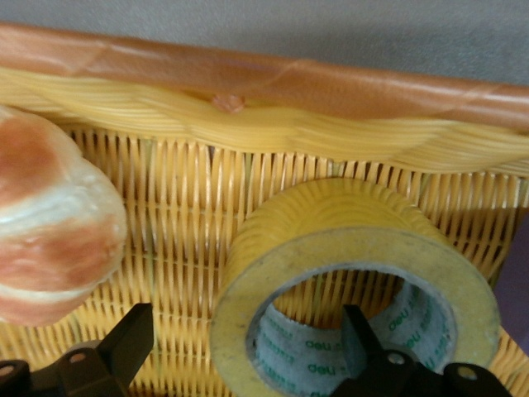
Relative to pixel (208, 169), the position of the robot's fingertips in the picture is lower.
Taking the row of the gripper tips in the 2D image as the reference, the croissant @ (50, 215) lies above it.
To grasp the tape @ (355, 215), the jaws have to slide right.
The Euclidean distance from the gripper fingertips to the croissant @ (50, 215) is 102 millimetres.
